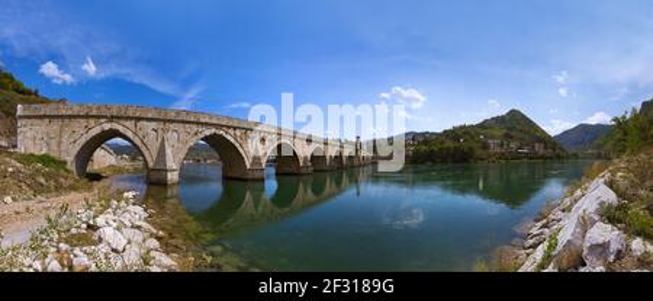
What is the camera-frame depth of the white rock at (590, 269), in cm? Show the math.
Opposite edges: (578, 269), (605, 269)
True size across the view ≈ 39.0 cm
Apparent size = 605 - 578 = 27 px
Focal length ≈ 330 px
Distance from the camera = focal length · true size / apparent size = 330 · 39.0 / 27 = 476.7 cm
